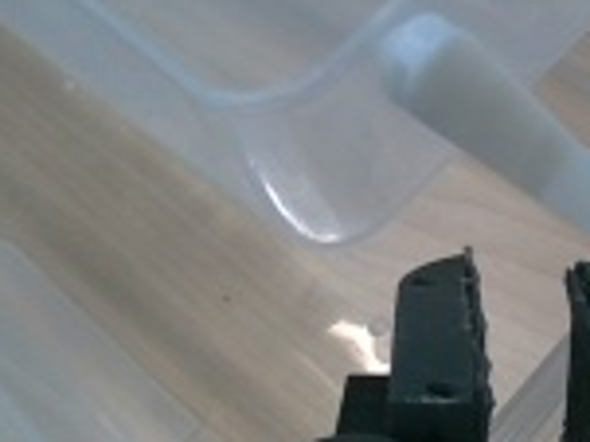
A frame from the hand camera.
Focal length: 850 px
- Need depth of the spot at pixel (181, 232) from the camera. Round it. Write numbers in words.
- twenty-eight centimetres
- I want the one farther from the camera, the spot at pixel (236, 41) or the spot at pixel (224, 267).
- the spot at pixel (236, 41)
- Depth of the spot at pixel (150, 170) from the viewer? Round it. Write numbers in words.
- thirty centimetres
